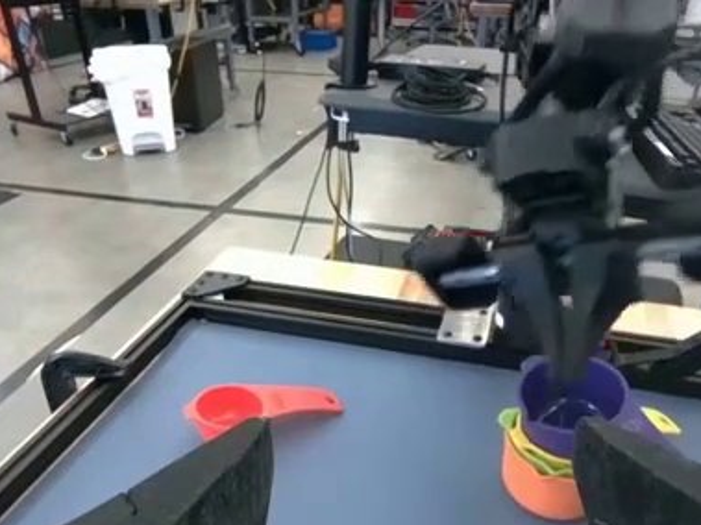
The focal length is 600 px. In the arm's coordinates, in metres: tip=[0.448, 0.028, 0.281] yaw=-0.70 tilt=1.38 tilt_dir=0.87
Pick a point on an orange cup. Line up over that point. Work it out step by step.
Orange cup: at (544, 496)
Spot straight below the gripper: below the picture
Offset right in the picture ~ 0.117 m
Offset up in the picture ~ 0.227 m
Picture right, in the arm's axes = (cos(yaw), sin(yaw)) = (cos(-0.70), sin(-0.70)) = (0.765, -0.644)
Picture up, in the arm's axes = (-sin(yaw), cos(yaw)) = (0.644, 0.765)
Move = offset right * picture right + offset up * picture up = 0.117 * (0.765, -0.644) + 0.227 * (0.644, 0.765) = (0.236, 0.098) m
Goal = tip + move = (0.448, 0.028) + (0.236, 0.098) = (0.684, 0.126) m
Distance to move = sqrt(0.236**2 + 0.098**2) = 0.256 m
Lined up before moving (within 0.02 m)? 0.256 >= 0.02, so no
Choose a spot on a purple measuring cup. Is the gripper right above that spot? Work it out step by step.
Purple measuring cup: at (602, 389)
Spot straight below the gripper: below the picture
Offset right in the picture ~ 0.156 m
Offset up in the picture ~ 0.265 m
Picture right, in the arm's axes = (cos(yaw), sin(yaw)) = (cos(-0.70), sin(-0.70)) = (0.765, -0.644)
Picture up, in the arm's axes = (-sin(yaw), cos(yaw)) = (0.644, 0.765)
Move = offset right * picture right + offset up * picture up = 0.156 * (0.765, -0.644) + 0.265 * (0.644, 0.765) = (0.290, 0.102) m
Goal = tip + move = (0.448, 0.028) + (0.290, 0.102) = (0.738, 0.130) m
Distance to move = sqrt(0.290**2 + 0.102**2) = 0.307 m
Lined up (within 0.02 m)? 0.307 >= 0.02, so no
